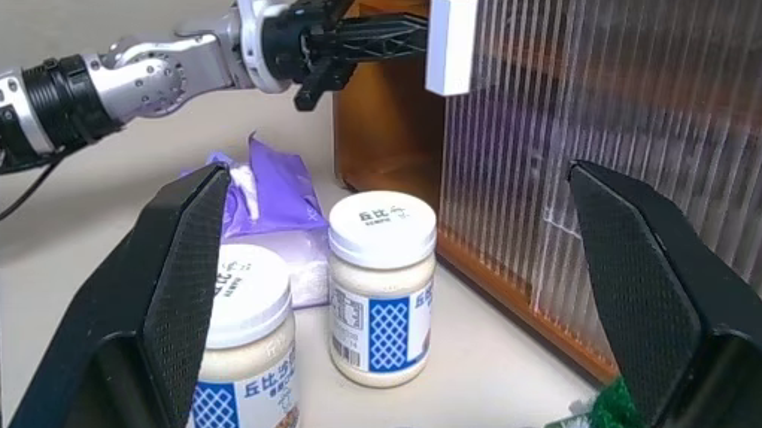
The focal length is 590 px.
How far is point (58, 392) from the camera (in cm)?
6.1
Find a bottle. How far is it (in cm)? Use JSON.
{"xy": [381, 230], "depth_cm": 28.5}
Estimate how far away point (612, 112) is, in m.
0.264
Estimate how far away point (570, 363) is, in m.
0.323
